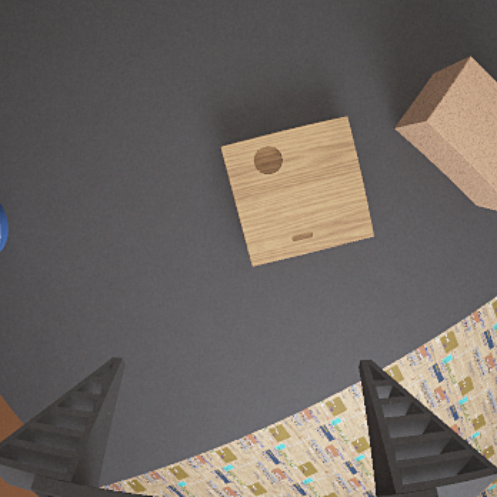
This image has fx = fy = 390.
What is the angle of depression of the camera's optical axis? 77 deg
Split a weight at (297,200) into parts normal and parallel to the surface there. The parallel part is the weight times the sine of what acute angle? 0 deg
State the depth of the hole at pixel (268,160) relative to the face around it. 16 millimeters
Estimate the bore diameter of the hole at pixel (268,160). 30 millimeters
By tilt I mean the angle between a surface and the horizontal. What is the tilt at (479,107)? 0 deg
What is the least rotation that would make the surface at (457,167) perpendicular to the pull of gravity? 90 deg
